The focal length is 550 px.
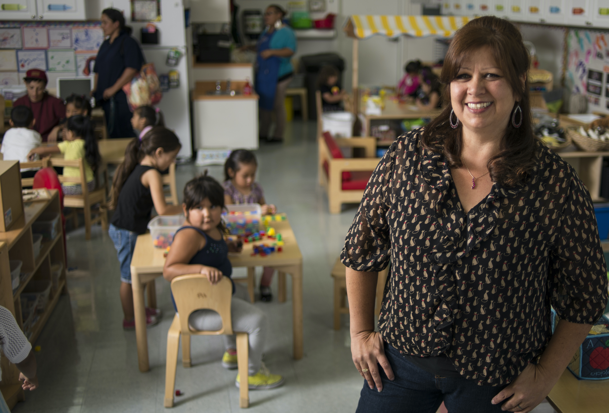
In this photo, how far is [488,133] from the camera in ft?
4.37

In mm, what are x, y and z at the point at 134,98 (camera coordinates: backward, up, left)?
(-5781, 1131, 1781)

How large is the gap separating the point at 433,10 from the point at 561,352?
8.27 metres

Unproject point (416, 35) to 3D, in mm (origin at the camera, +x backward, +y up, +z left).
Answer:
(-5527, 1709, -1117)

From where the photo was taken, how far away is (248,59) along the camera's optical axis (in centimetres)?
850

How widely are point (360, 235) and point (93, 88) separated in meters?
5.25

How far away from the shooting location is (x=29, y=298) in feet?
10.1

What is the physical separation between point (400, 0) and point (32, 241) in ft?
27.2

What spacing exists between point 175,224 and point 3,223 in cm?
80

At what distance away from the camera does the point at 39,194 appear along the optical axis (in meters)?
3.22

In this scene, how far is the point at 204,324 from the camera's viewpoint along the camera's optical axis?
2.46 m

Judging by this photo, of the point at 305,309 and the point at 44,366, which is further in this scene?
the point at 305,309

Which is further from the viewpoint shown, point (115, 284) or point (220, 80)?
point (220, 80)

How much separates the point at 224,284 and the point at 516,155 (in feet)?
4.68

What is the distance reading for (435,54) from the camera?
31.2ft

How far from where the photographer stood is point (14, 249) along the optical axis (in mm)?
2936

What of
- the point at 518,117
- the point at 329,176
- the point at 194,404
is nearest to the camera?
the point at 518,117

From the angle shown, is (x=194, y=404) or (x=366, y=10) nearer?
(x=194, y=404)

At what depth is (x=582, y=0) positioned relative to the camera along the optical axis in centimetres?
441

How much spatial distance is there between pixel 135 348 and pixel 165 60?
422 centimetres

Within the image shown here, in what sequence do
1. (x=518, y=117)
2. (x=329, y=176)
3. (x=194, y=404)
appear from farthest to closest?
1. (x=329, y=176)
2. (x=194, y=404)
3. (x=518, y=117)

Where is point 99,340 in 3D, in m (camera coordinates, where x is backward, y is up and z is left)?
(-3.09, -0.75, 1.14)

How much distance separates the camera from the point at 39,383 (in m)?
2.70
